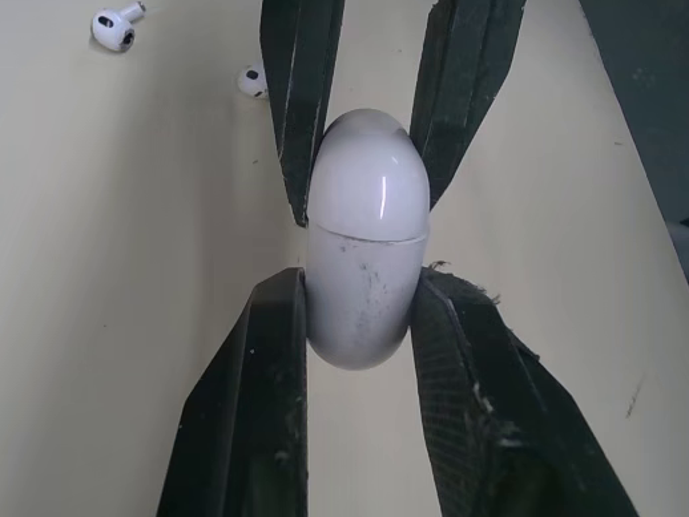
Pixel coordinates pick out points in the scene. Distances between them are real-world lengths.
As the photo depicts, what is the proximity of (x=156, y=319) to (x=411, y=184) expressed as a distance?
12.3cm

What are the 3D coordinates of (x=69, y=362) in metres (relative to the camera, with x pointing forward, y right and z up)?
(0.167, -0.090, -0.034)

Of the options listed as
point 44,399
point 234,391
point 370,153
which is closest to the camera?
point 234,391

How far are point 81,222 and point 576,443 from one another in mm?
182

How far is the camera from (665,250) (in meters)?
0.23

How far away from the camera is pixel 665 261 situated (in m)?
0.23

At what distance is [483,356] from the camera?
0.226 ft

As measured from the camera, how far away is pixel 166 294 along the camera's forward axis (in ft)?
0.60

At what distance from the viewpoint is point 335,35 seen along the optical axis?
0.10m

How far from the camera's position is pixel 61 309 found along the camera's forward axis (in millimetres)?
174

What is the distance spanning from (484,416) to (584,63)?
279 mm

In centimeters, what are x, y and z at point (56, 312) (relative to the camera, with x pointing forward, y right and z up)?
(17.3, -9.8, -1.9)

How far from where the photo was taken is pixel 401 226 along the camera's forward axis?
82mm

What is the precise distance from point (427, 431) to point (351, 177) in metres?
0.04

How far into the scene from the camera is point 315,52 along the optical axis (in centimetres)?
9.8

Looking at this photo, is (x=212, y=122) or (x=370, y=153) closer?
(x=370, y=153)

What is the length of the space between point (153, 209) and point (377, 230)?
0.14 meters

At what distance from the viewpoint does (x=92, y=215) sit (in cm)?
19.2

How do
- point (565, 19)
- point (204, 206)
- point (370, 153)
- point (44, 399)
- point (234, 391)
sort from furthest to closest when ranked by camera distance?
1. point (565, 19)
2. point (204, 206)
3. point (44, 399)
4. point (370, 153)
5. point (234, 391)

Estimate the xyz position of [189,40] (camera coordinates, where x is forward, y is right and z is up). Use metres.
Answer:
(0.240, -0.073, 0.103)

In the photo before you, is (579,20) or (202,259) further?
(579,20)

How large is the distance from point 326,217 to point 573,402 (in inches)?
1.69

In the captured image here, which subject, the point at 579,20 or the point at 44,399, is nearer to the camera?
the point at 44,399
